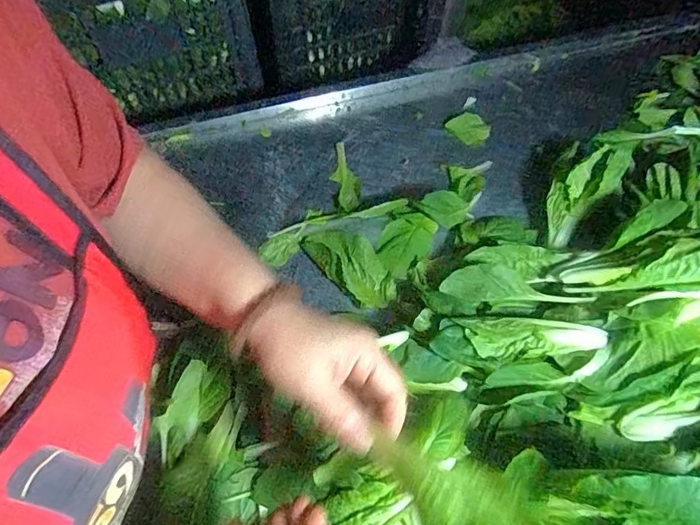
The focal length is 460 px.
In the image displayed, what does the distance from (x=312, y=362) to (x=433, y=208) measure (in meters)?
0.306

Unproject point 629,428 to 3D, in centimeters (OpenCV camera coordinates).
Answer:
(24.0, 14.3, 40.3)

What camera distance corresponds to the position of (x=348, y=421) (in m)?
0.306

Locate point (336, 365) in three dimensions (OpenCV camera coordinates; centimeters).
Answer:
(-0.9, 6.9, 31.1)

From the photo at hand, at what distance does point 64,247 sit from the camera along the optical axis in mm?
223

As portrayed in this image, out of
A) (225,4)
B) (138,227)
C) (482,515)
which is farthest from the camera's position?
(225,4)

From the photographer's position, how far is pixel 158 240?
1.166 feet

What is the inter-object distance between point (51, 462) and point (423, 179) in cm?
52.1

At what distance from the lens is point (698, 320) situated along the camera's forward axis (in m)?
0.427

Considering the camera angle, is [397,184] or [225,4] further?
[225,4]

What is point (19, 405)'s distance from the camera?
0.199m

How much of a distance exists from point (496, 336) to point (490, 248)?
0.118 meters

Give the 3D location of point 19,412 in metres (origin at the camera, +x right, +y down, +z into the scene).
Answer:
(-0.145, 0.066, 0.198)

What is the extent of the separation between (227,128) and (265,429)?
425 millimetres

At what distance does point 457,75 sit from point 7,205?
2.113 feet

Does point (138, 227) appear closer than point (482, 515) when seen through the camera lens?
No

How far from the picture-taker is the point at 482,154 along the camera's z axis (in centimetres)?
64.3

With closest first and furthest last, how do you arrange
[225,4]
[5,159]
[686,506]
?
1. [5,159]
2. [686,506]
3. [225,4]

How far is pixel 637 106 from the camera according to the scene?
67.1 cm

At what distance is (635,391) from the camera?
408 millimetres

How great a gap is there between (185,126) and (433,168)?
35.3 centimetres

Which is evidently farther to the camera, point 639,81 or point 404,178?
point 639,81

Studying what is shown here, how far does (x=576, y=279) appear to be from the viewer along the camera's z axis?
1.541 ft
